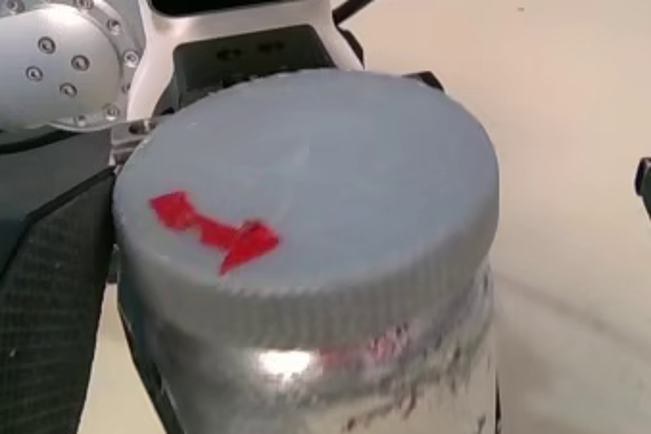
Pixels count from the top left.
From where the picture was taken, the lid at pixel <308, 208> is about 8.9 centimeters away.
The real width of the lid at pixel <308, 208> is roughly 4.6 centimeters.
